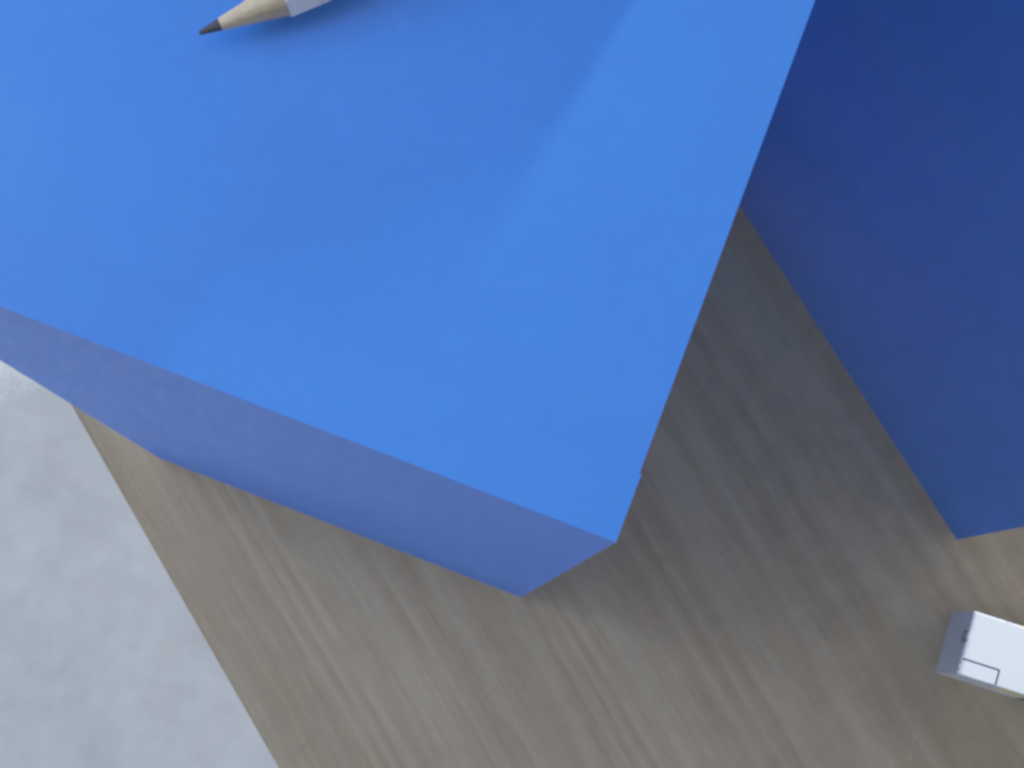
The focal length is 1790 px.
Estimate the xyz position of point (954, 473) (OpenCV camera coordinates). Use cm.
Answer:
(24.1, 4.9, 97.4)

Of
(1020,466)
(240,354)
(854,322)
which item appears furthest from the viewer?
(854,322)

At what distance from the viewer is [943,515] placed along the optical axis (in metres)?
1.037

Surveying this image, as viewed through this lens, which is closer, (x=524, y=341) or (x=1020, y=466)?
(x=524, y=341)

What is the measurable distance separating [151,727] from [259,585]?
93.3cm

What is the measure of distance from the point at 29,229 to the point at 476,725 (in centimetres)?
63.1

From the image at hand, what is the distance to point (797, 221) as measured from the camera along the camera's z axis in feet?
3.210

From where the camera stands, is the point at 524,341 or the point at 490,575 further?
the point at 490,575

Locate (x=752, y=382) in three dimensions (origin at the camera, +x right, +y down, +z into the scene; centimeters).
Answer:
(14.1, -0.1, 105.2)

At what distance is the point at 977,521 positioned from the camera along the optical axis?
98.5 cm

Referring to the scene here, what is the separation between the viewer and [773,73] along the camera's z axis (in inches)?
17.85

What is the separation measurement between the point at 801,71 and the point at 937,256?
4.31 inches

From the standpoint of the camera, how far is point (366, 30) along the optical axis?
451 millimetres

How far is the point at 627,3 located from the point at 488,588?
2.020ft

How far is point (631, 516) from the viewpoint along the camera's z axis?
3.409 feet

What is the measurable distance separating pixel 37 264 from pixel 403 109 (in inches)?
3.87

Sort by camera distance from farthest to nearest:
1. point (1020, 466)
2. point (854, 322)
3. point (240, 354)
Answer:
point (854, 322), point (1020, 466), point (240, 354)

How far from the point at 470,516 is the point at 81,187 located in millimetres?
160

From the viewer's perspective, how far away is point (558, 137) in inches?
17.69

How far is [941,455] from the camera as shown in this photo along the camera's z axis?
0.977 metres

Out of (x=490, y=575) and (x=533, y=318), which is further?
(x=490, y=575)

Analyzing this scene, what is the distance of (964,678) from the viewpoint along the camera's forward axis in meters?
1.003

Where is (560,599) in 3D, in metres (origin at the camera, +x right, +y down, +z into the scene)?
(0.028, 0.124, 1.031)
